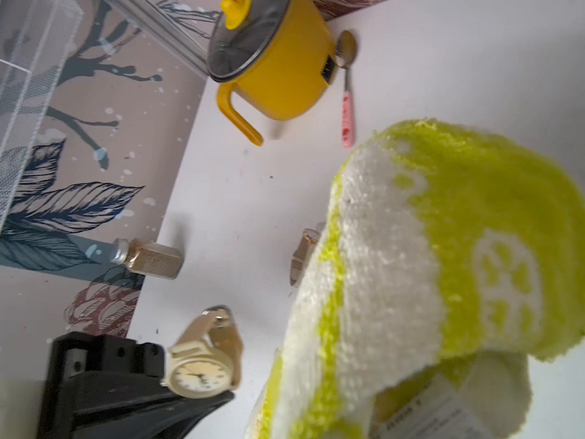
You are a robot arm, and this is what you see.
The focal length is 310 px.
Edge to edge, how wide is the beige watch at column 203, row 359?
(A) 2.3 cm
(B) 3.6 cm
(B)
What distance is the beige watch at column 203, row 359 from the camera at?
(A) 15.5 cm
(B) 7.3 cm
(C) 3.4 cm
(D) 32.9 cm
(A)
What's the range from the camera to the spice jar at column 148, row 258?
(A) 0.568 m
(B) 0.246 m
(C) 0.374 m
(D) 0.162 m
(A)
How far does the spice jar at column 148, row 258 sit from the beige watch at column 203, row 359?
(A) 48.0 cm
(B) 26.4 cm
(A)
